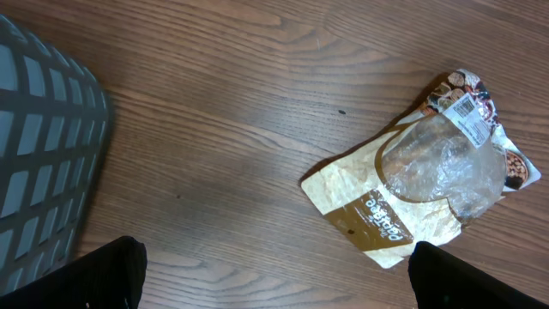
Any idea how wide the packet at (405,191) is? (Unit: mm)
124 mm
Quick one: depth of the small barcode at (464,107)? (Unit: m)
0.288 m
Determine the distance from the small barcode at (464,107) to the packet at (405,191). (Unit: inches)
4.3 in
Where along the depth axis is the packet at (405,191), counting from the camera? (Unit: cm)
27.9 cm
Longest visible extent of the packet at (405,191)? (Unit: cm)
20.1 cm
